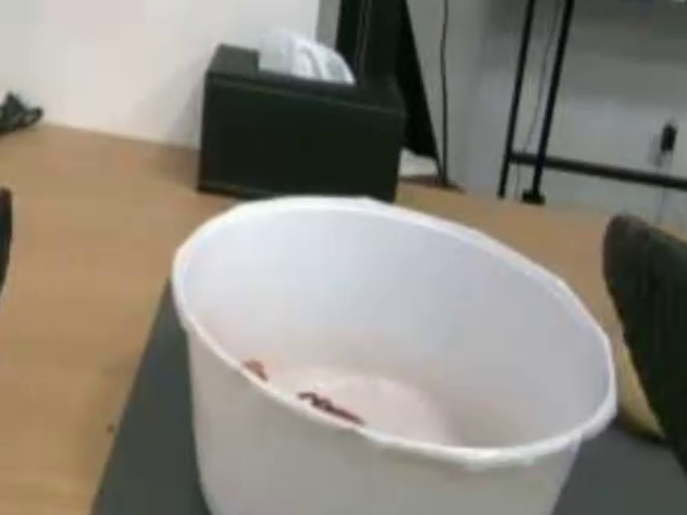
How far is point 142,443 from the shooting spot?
0.43 metres

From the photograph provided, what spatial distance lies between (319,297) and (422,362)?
0.237 ft

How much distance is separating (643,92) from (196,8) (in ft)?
8.22

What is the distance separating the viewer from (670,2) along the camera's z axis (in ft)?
9.37

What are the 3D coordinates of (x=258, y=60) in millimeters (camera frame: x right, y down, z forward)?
(-89, -153, 785)

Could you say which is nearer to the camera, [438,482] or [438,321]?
[438,482]

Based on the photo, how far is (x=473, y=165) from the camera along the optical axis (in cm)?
302.8

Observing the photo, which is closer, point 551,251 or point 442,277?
point 442,277

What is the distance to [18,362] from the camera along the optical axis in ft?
1.55

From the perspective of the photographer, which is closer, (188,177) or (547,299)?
(547,299)

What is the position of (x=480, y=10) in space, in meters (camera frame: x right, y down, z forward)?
(0.488, -0.675, 2.857)

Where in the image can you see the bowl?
(398,413)

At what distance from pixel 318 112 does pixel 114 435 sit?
35.8cm

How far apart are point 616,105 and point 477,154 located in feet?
1.69

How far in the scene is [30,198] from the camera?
0.67 meters

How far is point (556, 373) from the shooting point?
43.1 centimetres

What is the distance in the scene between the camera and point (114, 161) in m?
0.77

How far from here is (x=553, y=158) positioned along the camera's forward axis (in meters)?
3.00
